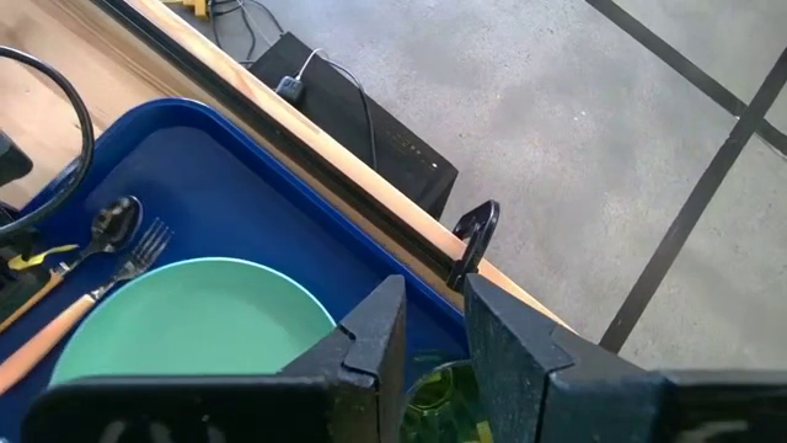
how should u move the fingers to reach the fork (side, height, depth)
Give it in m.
0.33 m left, then 0.17 m down, then 0.17 m forward.

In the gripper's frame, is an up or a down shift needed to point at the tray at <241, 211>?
Down.

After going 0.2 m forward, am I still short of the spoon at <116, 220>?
Yes.

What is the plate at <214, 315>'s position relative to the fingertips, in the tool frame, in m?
0.19 m left, then 0.16 m down, then 0.22 m forward.

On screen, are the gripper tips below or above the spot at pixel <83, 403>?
Above.

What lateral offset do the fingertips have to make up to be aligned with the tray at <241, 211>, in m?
0.17 m left.

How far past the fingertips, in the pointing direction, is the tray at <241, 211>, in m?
0.28 m.

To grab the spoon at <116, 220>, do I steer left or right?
Left.

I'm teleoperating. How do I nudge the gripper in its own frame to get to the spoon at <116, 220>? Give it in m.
0.27 m left, then 0.07 m down, then 0.24 m forward.

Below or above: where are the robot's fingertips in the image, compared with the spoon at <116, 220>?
Below.

